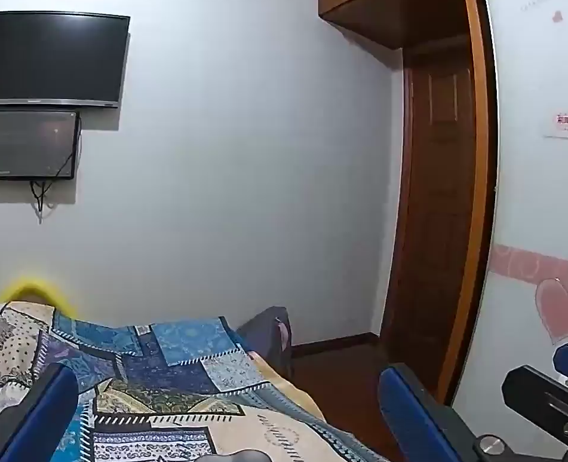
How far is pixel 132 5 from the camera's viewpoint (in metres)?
1.374

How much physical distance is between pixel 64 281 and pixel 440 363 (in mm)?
2000

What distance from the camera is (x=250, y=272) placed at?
1863mm

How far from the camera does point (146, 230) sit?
5.082ft

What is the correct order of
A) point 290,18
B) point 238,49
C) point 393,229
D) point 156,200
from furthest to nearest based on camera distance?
1. point 393,229
2. point 290,18
3. point 238,49
4. point 156,200

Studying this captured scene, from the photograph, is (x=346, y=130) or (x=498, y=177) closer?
(x=498, y=177)

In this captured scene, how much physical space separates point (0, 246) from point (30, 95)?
25.29 inches

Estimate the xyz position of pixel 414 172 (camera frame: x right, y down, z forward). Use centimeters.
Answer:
(82.6, -37.3, 219.3)

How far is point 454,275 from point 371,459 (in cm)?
165.6

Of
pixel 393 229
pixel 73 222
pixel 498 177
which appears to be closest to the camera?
pixel 498 177

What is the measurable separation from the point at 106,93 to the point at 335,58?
1335mm

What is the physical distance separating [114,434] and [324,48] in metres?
2.125

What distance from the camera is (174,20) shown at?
4.903ft

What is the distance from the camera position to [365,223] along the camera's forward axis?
2.280m

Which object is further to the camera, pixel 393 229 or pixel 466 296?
pixel 393 229

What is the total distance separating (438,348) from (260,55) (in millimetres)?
1868

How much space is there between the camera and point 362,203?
2243 mm

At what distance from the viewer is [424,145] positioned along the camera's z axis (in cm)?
212.5

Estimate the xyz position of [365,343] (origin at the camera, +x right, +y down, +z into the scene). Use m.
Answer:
(0.572, 0.751, 2.397)

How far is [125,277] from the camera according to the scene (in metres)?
1.517

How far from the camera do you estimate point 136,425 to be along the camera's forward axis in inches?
17.26

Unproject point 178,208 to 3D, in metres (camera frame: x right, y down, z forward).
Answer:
(-0.476, -0.105, 1.620)
